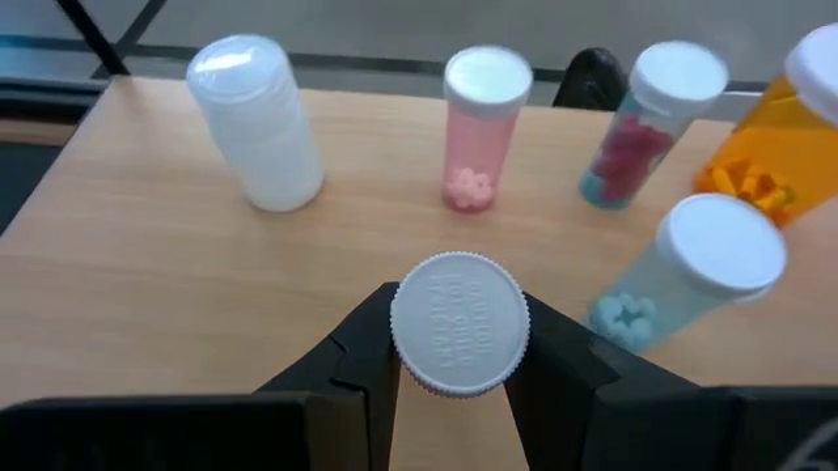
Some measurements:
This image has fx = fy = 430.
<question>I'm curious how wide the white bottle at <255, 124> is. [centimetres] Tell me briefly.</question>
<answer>In reality, the white bottle at <255, 124> is 3.4 centimetres wide.</answer>
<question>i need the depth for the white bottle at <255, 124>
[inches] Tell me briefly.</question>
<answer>The white bottle at <255, 124> lies at roughly 5.4 inches from the camera.</answer>
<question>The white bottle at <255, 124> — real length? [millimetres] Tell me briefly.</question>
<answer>The longest measurement of the white bottle at <255, 124> is around 66 millimetres.</answer>
